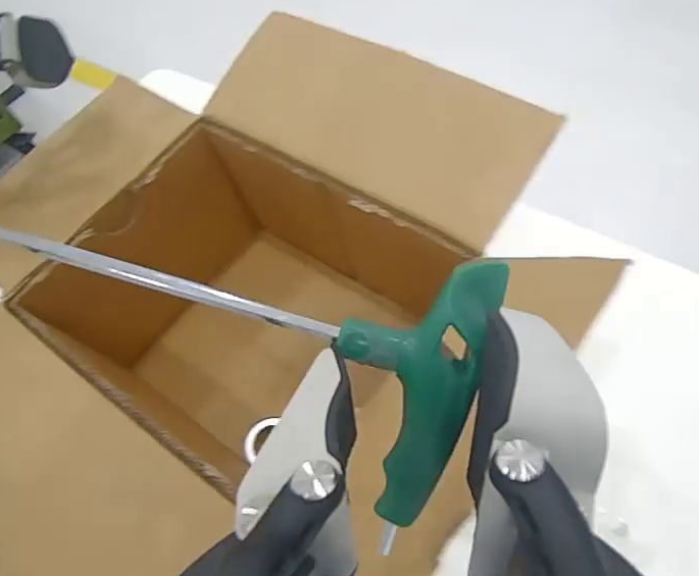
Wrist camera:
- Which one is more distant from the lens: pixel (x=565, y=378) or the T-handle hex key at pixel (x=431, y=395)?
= T-handle hex key at pixel (x=431, y=395)
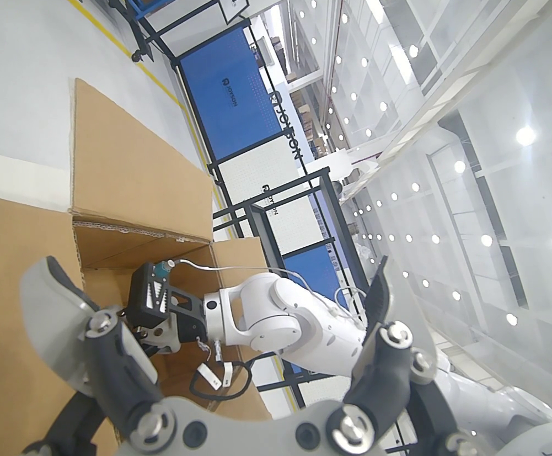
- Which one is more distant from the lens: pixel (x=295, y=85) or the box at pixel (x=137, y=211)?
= pixel (x=295, y=85)
